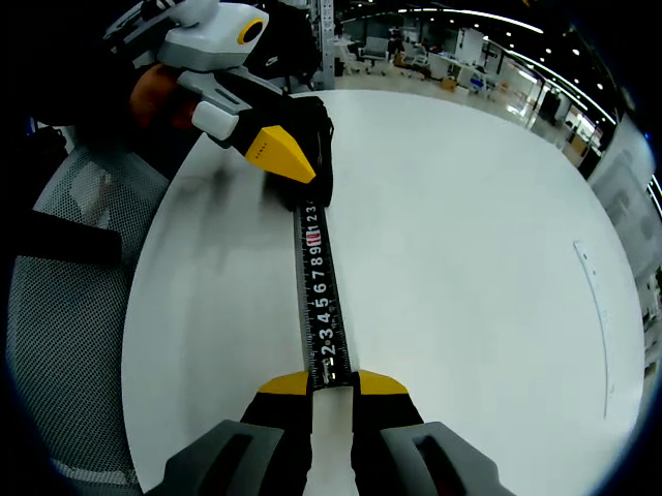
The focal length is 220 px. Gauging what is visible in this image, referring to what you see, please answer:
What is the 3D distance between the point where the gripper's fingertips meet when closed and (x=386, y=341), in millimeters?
34

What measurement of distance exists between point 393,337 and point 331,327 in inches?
1.86

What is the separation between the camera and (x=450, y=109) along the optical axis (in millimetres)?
342

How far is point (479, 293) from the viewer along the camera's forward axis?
5.93 inches

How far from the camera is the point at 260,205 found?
0.643 ft

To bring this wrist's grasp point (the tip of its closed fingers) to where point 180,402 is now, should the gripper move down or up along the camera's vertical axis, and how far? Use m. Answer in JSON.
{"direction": "down", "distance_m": 0.043}

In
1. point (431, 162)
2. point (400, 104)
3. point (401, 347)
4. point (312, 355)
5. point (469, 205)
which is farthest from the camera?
point (400, 104)

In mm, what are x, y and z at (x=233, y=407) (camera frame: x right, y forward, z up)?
(-69, 114, -97)

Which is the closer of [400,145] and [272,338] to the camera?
[272,338]

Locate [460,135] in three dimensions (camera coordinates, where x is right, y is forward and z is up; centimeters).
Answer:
(20.9, 27.2, 21.3)

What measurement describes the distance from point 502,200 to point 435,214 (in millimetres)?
115

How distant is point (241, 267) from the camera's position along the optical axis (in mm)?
164

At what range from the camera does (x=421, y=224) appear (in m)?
0.182

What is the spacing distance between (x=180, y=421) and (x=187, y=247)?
0.511ft

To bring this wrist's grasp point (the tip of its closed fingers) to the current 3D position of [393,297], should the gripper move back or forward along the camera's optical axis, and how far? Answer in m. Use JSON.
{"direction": "forward", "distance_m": 0.026}

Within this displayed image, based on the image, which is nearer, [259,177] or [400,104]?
[259,177]

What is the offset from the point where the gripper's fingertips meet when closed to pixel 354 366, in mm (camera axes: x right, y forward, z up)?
(9, 4, -4)

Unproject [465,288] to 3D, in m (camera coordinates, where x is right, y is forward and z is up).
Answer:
(0.105, 0.153, -0.020)

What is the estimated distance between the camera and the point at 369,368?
12.9cm

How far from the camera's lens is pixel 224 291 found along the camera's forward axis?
0.507ft

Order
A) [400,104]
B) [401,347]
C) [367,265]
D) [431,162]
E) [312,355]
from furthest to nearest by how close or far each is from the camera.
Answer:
[400,104], [431,162], [367,265], [401,347], [312,355]

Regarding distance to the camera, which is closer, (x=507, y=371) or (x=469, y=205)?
(x=507, y=371)

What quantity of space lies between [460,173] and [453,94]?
3.902 meters

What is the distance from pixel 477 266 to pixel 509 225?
0.284ft

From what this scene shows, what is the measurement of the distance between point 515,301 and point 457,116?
1.289ft

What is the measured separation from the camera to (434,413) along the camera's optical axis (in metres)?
0.111

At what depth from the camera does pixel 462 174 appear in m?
0.221
